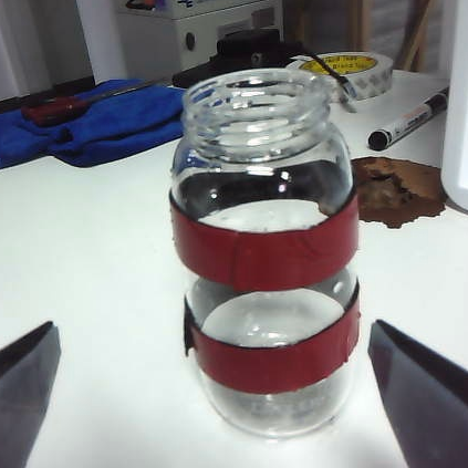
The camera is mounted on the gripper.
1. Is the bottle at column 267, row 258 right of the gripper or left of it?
Right, no doubt.
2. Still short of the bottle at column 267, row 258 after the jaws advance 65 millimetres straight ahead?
No
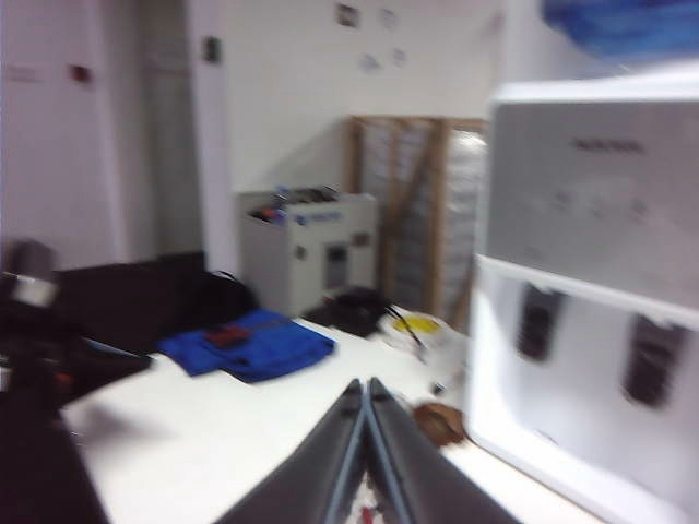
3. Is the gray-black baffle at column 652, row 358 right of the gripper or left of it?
Right, no doubt.
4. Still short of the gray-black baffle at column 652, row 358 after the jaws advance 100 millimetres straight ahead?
Yes
